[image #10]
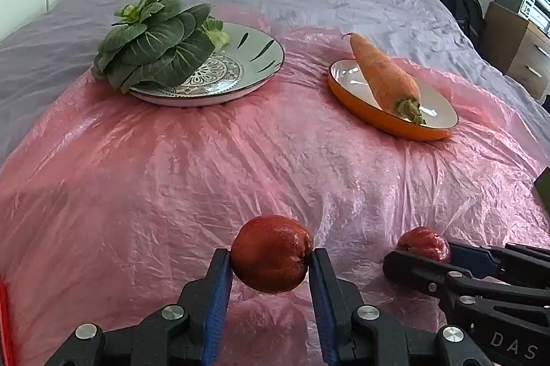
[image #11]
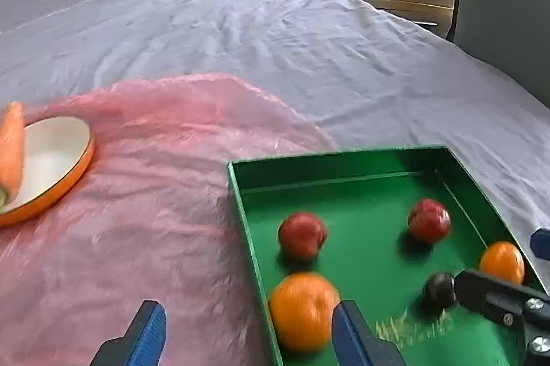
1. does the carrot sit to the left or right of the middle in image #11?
left
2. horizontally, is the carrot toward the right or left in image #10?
right
